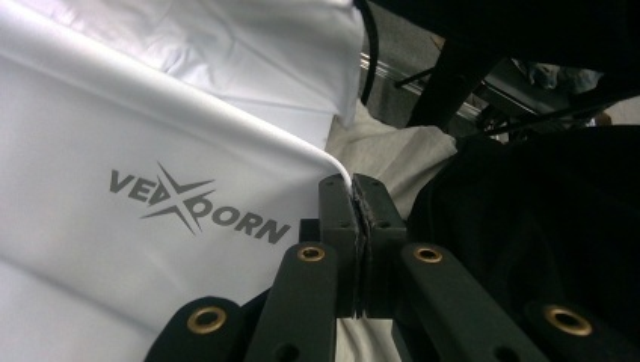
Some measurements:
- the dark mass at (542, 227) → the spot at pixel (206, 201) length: 255 mm
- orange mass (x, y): orange mass not found
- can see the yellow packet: no
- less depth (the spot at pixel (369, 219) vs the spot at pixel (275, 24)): the spot at pixel (369, 219)
